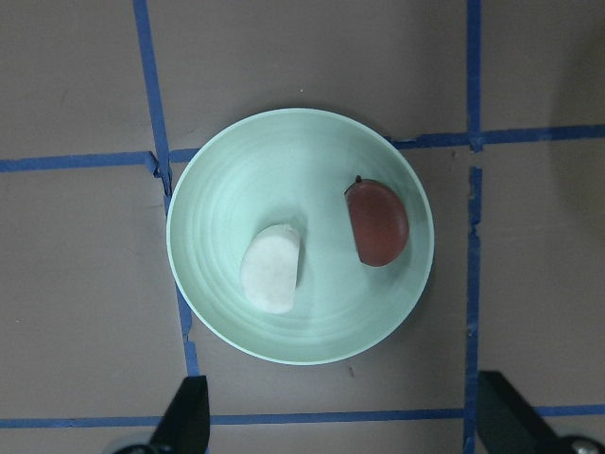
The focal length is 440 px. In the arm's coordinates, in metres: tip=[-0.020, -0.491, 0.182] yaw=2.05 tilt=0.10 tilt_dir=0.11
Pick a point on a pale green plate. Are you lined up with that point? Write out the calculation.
Pale green plate: pixel (282, 165)
Going straight down, the gripper lands at: (330, 250)
Gap right in the picture ≈ -0.036 m
Gap up in the picture ≈ 0.068 m
Picture right, in the arm's axes = (cos(yaw), sin(yaw)) = (cos(2.05), sin(2.05)) = (-0.461, 0.887)
Picture up, in the arm's axes = (-sin(yaw), cos(yaw)) = (-0.887, -0.461)
Move = gap right · picture right + gap up · picture up = -0.036 · (-0.461, 0.887) + 0.068 · (-0.887, -0.461) = (-0.044, -0.063) m
New position = tip + move = (-0.020, -0.491) + (-0.044, -0.063) = (-0.064, -0.554) m
Distance to move = √((-0.044)² + (-0.063)²) = 0.077 m
Lined up (within 0.02 m)? 0.077 ≥ 0.02, so no
